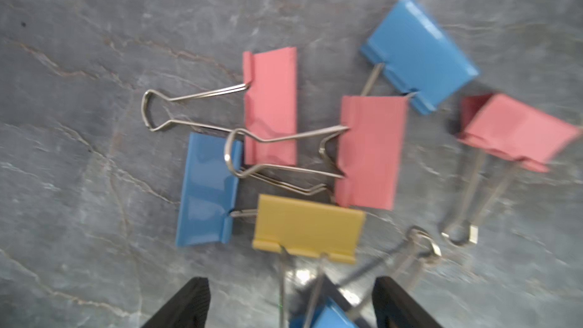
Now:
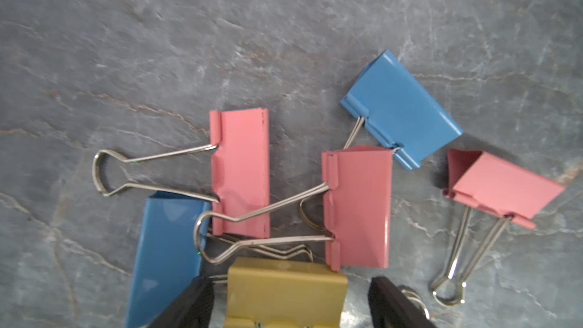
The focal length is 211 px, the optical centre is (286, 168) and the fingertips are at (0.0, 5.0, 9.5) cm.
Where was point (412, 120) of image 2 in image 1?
[428, 63]
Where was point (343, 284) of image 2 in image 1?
[359, 217]
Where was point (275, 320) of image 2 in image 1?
[298, 244]
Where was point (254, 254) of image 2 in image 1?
[280, 190]
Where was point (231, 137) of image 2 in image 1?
[262, 77]
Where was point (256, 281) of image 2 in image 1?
[283, 208]
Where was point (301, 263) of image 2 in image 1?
[323, 200]
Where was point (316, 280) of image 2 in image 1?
[336, 210]
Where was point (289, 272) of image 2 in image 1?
[313, 202]
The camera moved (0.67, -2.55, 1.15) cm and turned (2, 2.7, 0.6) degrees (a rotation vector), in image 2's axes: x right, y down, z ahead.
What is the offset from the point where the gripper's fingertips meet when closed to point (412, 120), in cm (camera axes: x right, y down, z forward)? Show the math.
Match in image 1: (428, 63)
Lens distortion: small
Corrected for the turn = (428, 63) rotated by (-2, -2.7, -0.6) degrees = (411, 74)
Parallax in y = 74 - 120 = -46 px
Pixels from centre = 74 - 168 = -94 px
Depth = (focal length × move down - pixels from centre × move ahead) / parallax = (211 × (-2.55) - (-94) × 1.15) / (-46) = (-538.05 - (-108.1)) / (-46) = -429.95 / (-46) = 9.3 cm
Right of the camera = (x - centre x) × depth / focal length = (412 - 286) × 9.3 / 211 = 5.6 cm
Down from the camera = (y - centre y) × depth / focal length = (120 - 168) × 9.3 / 211 = -2.1 cm
From the fingertips = (right, down, depth) - fingertips = (5.6, -2.1, 9.3) - (0.0, 5.0, 9.5) = (5.6, -7.1, -0.2) cm
Would closing now pinch that exact spot? no
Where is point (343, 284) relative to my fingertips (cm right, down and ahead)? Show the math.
Match in image 1: (359, 217)
Lens distortion: small
Corrected for the turn = (359, 217) rotated by (-2, -2.7, -0.6) degrees = (349, 223)
Parallax in y = 223 - 284 = -61 px
Pixels from centre = 223 - 168 = 55 px
Depth = (focal length × move down - pixels from centre × move ahead) / parallax = (211 × (-2.55) - 55 × 1.15) / (-61) = (-538.05 - 63.25) / (-61) = -601.3 / (-61) = 9.9 cm
Right of the camera ≈ 2.6 cm
Down from the camera ≈ 5.1 cm
From the fingertips = (right, down, depth) - fingertips = (2.6, 5.1, 9.9) - (0.0, 5.0, 9.5) = (2.6, 0.1, 0.4) cm
Would closing now pinch that exact spot? maybe
